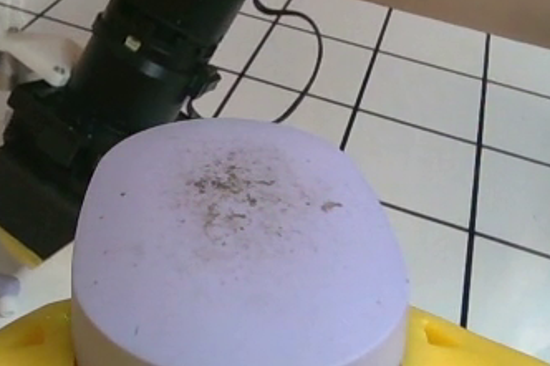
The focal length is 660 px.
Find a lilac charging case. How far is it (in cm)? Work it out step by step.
Position in the image: (241, 318)
Edge pixels: (73, 309), (406, 309)
Size in pixels = 406 - 73 = 333 px
Real size: about 3.5 cm
Depth = focal length * real size / size in pixels = 660 * 3.5 / 333 = 6.9 cm
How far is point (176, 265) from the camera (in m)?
0.072
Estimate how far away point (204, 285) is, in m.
0.070
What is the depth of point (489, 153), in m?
0.510
